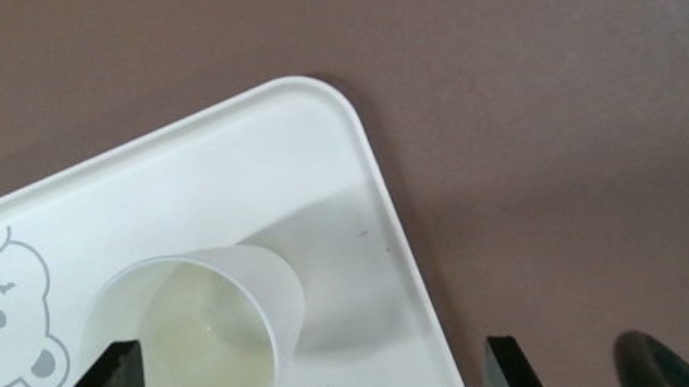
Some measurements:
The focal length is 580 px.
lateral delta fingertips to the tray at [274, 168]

2.6 centimeters left to line up with the tray.

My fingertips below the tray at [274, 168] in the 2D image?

Yes.

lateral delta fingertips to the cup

5.6 centimeters left to line up with the cup.

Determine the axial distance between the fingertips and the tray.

Around 12.2 centimeters forward.

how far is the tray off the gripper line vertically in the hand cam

Roughly 3.1 centimeters up.

